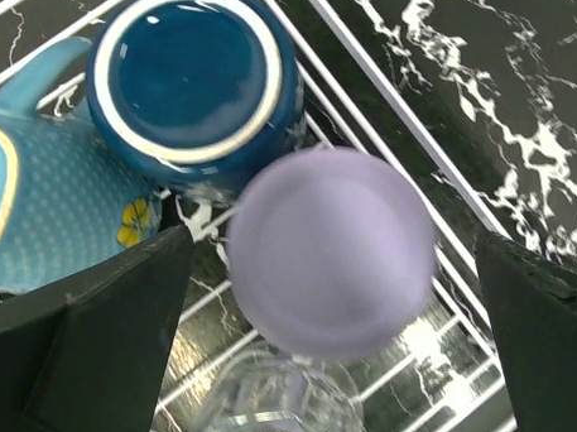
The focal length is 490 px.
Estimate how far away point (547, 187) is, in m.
0.299
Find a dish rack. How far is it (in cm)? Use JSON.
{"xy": [433, 396], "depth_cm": 28.3}
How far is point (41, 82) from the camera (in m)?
0.189
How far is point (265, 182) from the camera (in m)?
0.141
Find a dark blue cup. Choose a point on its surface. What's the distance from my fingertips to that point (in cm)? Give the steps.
Where the fingertips would meet: pixel (335, 243), depth ≈ 14.9 cm
Dark blue cup: pixel (195, 85), depth ≈ 19.0 cm
Forward = object depth - fingertip depth = 19.0 - 14.9 = 4.1 cm
Right of the fingertips ≈ -5.5 cm
Down from the fingertips ≈ -5.5 cm
Straight-line distance = sqrt(forward^2 + right^2 + down^2) = sqrt(4.1^2 + (-5.5)^2 + (-5.5)^2) = 8.8 cm
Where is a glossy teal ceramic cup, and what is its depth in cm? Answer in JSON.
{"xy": [38, 202], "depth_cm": 16.7}
